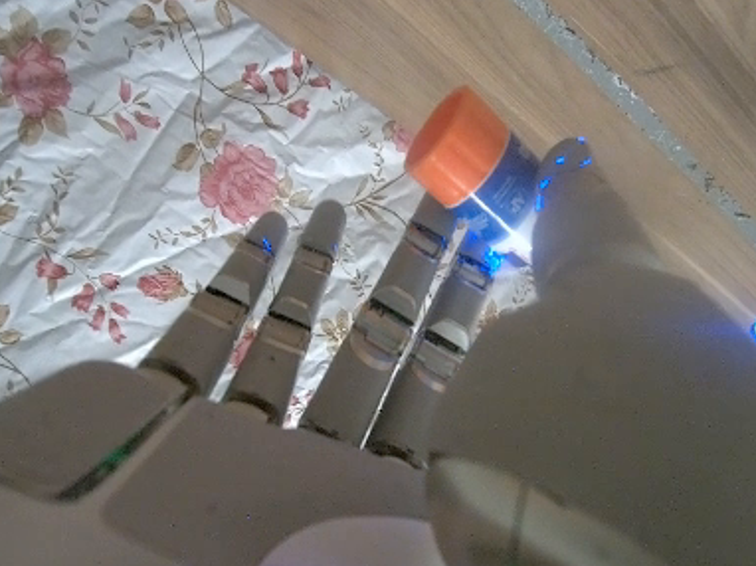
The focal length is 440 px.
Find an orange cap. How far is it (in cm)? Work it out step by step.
Location: (458, 145)
Edge pixels: (428, 118), (485, 176)
Apparent size = sqrt((485 - 428)^2 + (176 - 118)^2) = 81 px
Actual size ≈ 2.3 cm
Distance from the camera = focal length * actual size / apparent size = 440 * 2.3 / 81 = 12.5 cm
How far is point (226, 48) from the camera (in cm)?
44.1
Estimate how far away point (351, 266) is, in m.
0.531
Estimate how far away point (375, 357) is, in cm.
11.9
